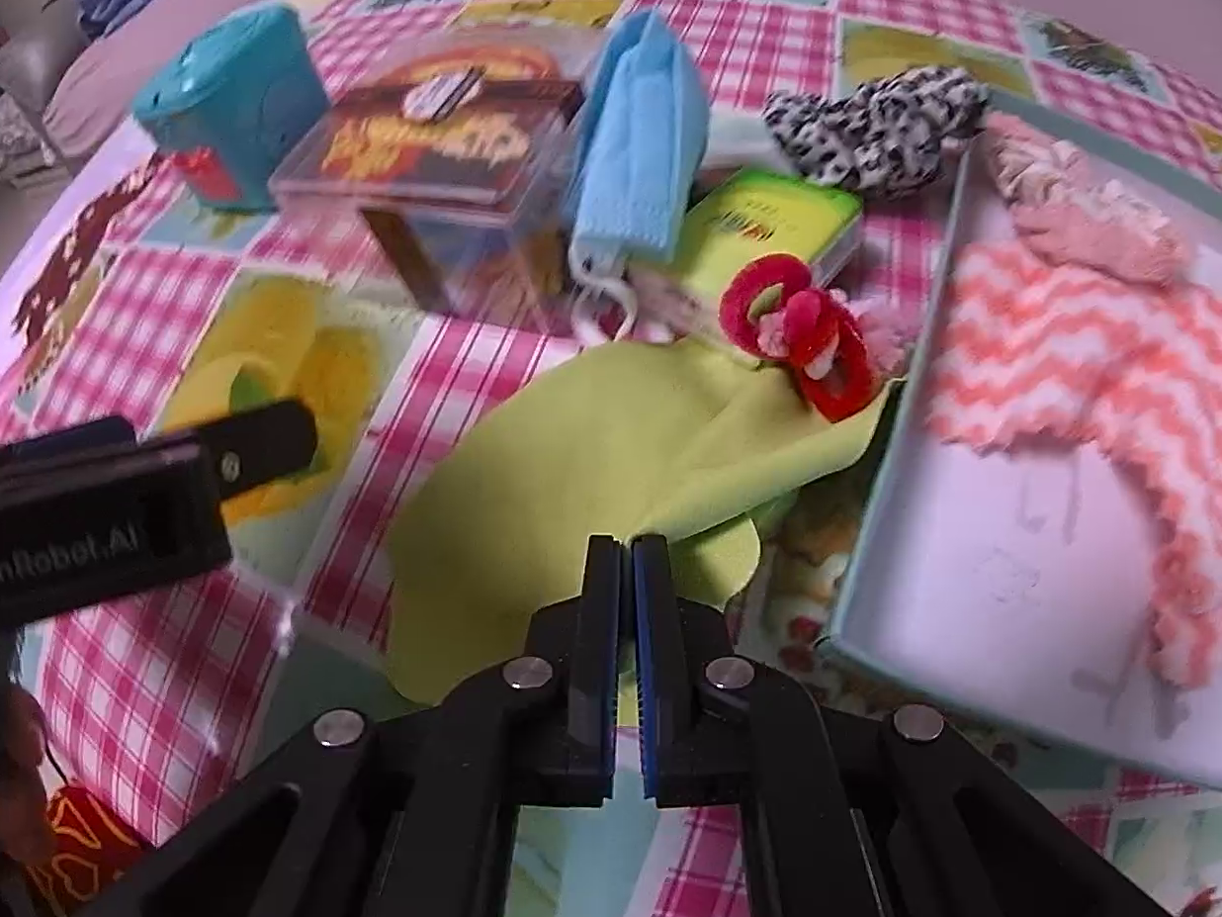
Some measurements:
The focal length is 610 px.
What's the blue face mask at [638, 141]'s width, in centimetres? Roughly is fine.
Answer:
~4 cm.
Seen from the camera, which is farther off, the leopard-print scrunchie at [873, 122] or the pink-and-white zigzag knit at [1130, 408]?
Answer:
The leopard-print scrunchie.
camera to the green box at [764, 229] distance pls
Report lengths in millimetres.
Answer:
~167 mm.
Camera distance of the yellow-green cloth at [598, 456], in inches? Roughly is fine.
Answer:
~6 in.
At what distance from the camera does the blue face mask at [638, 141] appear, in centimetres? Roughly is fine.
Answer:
~16 cm.
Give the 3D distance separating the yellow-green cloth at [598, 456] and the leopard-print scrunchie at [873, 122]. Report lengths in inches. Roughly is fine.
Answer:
~6 in.
